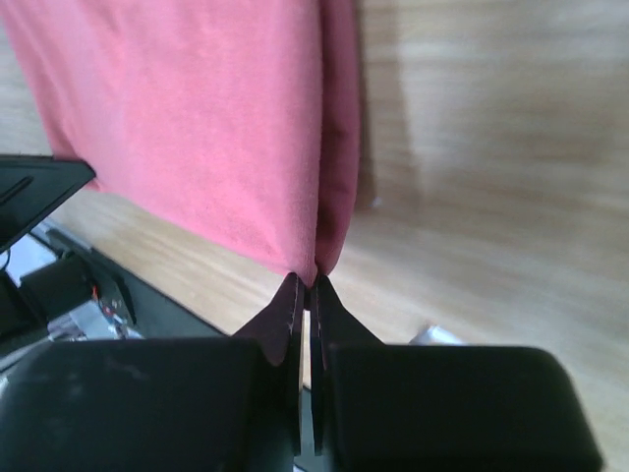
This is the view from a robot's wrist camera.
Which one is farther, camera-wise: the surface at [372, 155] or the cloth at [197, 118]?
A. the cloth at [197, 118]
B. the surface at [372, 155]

A

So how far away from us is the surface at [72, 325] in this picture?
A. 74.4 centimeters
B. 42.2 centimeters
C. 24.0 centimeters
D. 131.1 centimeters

A

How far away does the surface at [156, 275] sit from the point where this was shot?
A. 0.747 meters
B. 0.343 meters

B

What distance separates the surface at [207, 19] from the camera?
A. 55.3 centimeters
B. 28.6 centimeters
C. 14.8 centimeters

C

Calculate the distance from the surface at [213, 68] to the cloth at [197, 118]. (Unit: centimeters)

2.8 centimeters

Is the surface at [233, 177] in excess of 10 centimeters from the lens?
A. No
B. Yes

B

